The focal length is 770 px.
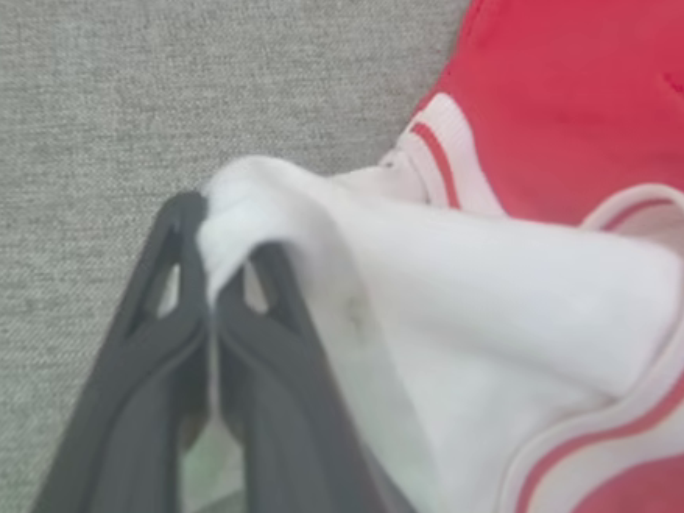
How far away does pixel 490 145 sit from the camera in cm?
17.1

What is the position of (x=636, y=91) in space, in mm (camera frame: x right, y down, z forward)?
(67, -38, 181)

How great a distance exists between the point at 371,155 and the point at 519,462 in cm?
7.1

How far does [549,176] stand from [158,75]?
0.294 feet

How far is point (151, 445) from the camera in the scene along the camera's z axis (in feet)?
0.223

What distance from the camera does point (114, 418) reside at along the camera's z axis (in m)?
0.069

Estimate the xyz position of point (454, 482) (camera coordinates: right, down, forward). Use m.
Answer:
(0.018, 0.038, 0.137)

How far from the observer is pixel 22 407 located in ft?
0.459

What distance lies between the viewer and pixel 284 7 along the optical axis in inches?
7.20

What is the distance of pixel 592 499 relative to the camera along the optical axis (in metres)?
0.139

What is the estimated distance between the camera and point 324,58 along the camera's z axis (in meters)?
0.179

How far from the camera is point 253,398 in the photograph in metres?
0.075

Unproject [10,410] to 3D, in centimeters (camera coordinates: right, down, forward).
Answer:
(-6.2, 2.9, 13.9)

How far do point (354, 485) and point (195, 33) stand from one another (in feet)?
0.442

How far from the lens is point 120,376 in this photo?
73 millimetres
